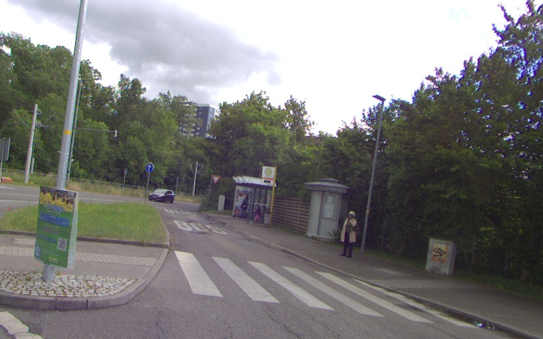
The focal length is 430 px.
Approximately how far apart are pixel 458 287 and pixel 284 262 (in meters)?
5.09

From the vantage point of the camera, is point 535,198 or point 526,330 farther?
point 535,198

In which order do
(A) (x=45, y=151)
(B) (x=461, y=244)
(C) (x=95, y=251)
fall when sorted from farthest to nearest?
1. (A) (x=45, y=151)
2. (B) (x=461, y=244)
3. (C) (x=95, y=251)

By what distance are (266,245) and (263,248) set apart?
1101mm

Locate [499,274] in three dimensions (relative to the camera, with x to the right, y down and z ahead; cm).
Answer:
(836, 380, 1689)

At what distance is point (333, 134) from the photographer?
2515 cm

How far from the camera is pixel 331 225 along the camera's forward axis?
775 inches

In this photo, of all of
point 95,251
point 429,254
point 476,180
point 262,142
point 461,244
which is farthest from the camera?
point 262,142

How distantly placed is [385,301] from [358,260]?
6.13m

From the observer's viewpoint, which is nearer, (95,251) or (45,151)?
(95,251)

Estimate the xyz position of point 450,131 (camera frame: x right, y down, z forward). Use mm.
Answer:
(5377, -1094, 14045)

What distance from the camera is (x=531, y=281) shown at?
1510 cm

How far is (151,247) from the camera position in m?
10.6

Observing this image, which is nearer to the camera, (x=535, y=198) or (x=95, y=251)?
(x=95, y=251)

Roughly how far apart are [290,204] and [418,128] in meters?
10.7

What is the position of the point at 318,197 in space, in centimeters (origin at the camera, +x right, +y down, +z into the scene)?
(209, 130, 2014)

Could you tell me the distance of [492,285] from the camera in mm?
13991

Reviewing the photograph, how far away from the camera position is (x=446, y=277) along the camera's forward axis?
575 inches

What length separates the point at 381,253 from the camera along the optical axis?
61.3 feet

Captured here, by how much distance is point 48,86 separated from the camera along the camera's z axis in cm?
6766

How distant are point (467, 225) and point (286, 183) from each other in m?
13.7

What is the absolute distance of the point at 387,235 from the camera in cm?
2099

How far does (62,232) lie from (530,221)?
16.2m
